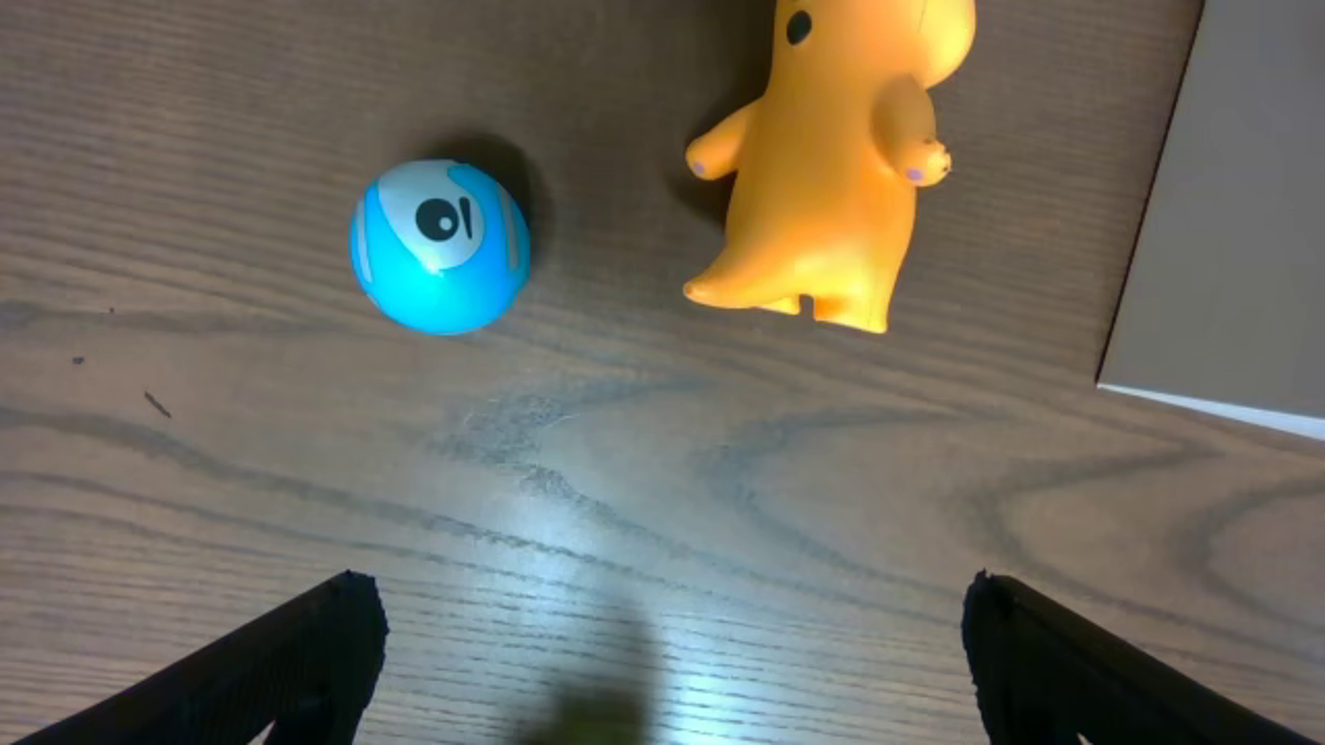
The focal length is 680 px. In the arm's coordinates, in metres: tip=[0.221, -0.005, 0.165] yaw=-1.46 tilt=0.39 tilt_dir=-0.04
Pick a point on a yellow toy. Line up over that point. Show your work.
Yellow toy: pixel (831, 147)
Spot straight below the gripper: (637, 427)
Offset right in the picture: about 0.057 m
Offset up in the picture: about 0.096 m
Picture right, in the arm's axes = (cos(yaw), sin(yaw)) = (cos(-1.46), sin(-1.46)) = (0.111, -0.994)
Picture up, in the arm's axes = (-sin(yaw), cos(yaw)) = (0.994, 0.111)
Move = offset right * picture right + offset up * picture up = 0.057 * (0.111, -0.994) + 0.096 * (0.994, 0.111) = (0.102, -0.046) m
Goal = tip + move = (0.221, -0.005) + (0.102, -0.046) = (0.323, -0.051) m
Length of the move = sqrt(0.102^2 + (-0.046)^2) = 0.112 m
Lined up before the move (within 0.02 m)? 0.112 >= 0.02, so no
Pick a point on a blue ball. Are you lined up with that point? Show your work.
Blue ball: pixel (439, 230)
Spot straight below the gripper: (637, 427)
Offset right in the picture: about -0.063 m
Offset up in the picture: about 0.068 m
Picture right, in the arm's axes = (cos(yaw), sin(yaw)) = (cos(-1.46), sin(-1.46)) = (0.111, -0.994)
Picture up, in the arm's axes = (-sin(yaw), cos(yaw)) = (0.994, 0.111)
Move = offset right * picture right + offset up * picture up = -0.063 * (0.111, -0.994) + 0.068 * (0.994, 0.111) = (0.061, 0.070) m
Goal = tip + move = (0.221, -0.005) + (0.061, 0.070) = (0.282, 0.065) m
Length of the move = sqrt(0.061^2 + 0.070^2) = 0.093 m
Lined up (within 0.02 m)? 0.093 >= 0.02, so no
